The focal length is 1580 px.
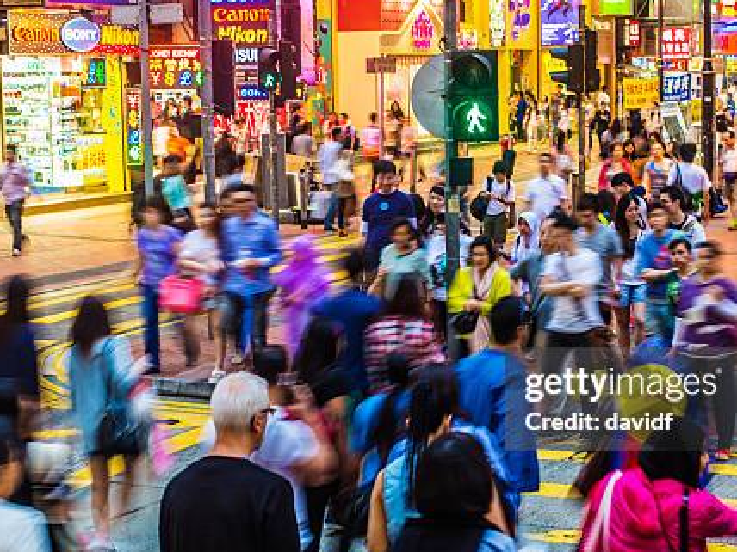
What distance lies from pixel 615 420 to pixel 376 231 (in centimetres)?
812

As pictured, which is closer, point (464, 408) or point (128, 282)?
point (464, 408)

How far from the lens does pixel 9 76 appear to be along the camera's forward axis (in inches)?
1154

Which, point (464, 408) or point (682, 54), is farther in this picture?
point (682, 54)

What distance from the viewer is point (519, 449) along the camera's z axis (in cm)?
792

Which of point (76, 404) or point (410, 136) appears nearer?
point (76, 404)

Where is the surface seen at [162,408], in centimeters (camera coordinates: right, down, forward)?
(-173, 111, 1332)

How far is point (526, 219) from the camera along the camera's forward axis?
49.1 feet

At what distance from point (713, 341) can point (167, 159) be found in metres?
11.0

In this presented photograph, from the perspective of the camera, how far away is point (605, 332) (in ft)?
37.4

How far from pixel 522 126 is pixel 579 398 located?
39.2 m

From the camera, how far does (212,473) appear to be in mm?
5098

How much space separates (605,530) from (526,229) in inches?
384

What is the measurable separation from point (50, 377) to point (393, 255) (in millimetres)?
4278

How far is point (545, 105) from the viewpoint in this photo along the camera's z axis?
5239 centimetres

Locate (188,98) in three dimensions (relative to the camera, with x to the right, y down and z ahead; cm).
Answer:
(-381, -376, 3366)

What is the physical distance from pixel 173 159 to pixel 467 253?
25.6 feet

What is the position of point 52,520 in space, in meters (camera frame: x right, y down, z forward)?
(-1.27, 0.99, 6.41)

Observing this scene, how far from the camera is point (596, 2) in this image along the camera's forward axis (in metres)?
59.1

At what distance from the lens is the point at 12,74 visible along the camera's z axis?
29.4 metres

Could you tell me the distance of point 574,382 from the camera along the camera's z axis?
11.1m

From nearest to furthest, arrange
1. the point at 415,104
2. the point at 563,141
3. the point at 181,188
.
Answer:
1. the point at 415,104
2. the point at 181,188
3. the point at 563,141

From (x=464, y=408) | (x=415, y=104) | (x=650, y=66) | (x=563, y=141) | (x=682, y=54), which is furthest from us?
(x=650, y=66)
